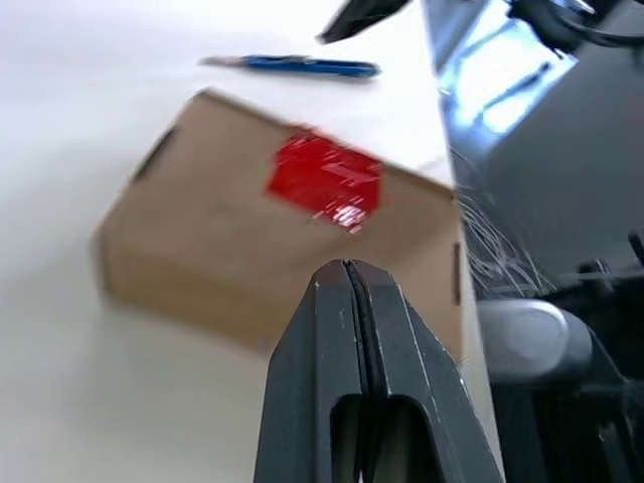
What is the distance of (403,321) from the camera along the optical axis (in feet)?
0.222

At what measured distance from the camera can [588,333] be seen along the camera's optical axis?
377 mm

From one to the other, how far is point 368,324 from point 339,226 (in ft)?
0.346

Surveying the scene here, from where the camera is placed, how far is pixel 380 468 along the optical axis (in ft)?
0.206

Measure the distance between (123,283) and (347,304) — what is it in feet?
0.413

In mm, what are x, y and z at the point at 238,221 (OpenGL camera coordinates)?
(-33, 8, -156)

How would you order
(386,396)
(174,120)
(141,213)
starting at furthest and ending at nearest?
(174,120) → (141,213) → (386,396)

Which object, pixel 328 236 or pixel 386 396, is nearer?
pixel 386 396

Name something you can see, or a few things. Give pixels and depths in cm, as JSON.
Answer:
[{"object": "box", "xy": [252, 230], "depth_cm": 15.5}, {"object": "blue cutter", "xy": [303, 66], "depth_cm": 29.3}]

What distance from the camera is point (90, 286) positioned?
16.7 centimetres

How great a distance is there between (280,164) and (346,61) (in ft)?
0.579

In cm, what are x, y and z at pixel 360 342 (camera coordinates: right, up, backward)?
(0.6, -1.6, -6.5)

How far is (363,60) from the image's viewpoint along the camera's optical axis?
0.321 metres

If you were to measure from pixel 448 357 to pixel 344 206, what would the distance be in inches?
4.68

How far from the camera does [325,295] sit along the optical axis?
72 millimetres

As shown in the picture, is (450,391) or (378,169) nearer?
(450,391)

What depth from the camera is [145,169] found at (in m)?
0.164

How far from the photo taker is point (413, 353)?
0.062m
